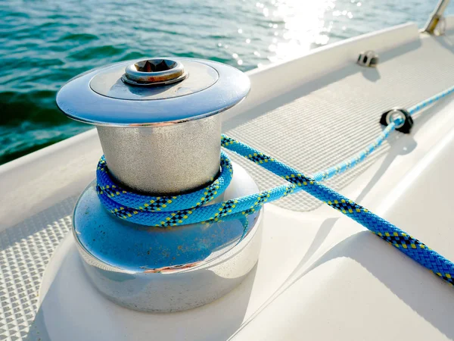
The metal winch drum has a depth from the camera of 275 mm.
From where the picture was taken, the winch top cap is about 259 mm away.
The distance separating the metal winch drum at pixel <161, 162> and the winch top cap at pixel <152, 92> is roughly 40 mm.
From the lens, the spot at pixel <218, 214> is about 294 mm away.
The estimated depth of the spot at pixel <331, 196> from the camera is 313 mm.
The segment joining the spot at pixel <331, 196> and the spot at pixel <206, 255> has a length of 90 mm.
